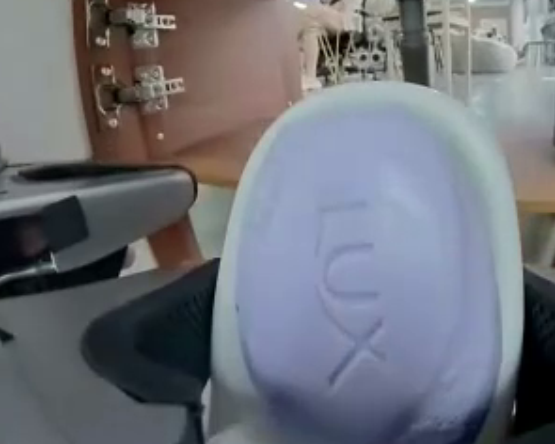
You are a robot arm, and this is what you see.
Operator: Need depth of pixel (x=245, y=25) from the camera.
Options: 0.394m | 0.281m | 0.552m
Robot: 0.394m
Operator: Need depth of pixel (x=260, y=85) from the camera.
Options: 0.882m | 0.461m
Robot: 0.461m
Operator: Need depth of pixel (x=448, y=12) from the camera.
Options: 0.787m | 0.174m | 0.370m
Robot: 0.787m
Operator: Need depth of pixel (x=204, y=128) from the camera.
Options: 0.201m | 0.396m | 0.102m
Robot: 0.396m
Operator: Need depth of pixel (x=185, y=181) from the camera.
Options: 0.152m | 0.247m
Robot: 0.152m
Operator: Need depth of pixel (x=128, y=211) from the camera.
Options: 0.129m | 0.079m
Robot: 0.129m
